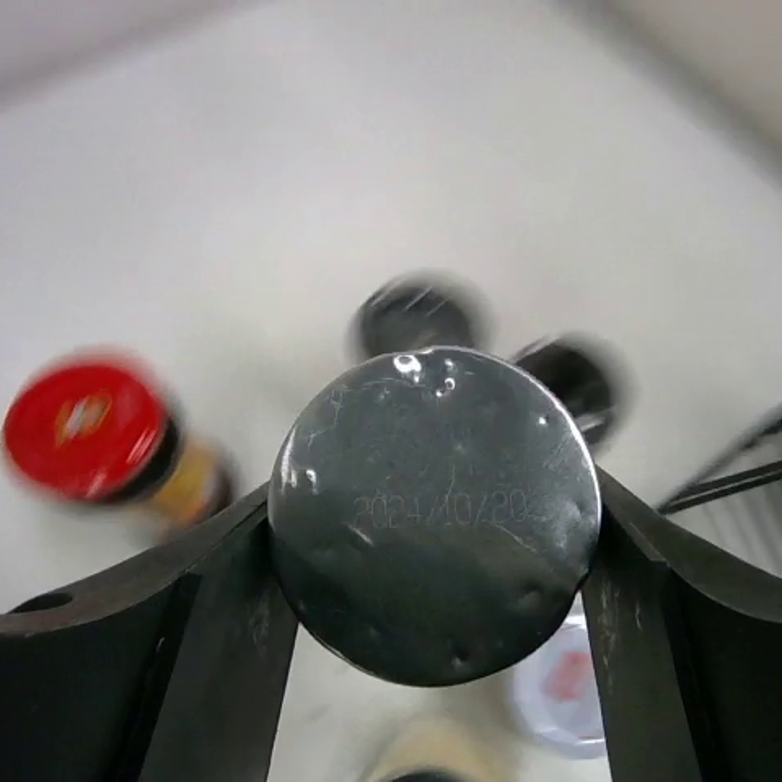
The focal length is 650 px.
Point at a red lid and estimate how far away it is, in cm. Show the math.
Location: (85, 424)
Edge pixels: (32, 479), (141, 370)
Apparent size = sqrt((141 - 32)^2 + (479 - 370)^2) = 154 px
Physical size ≈ 5.9 cm
Depth = focal length * physical size / apparent size = 650 * 5.9 / 154 = 24.9 cm
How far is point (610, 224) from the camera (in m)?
0.482
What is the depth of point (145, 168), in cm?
48.0
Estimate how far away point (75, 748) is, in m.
0.062
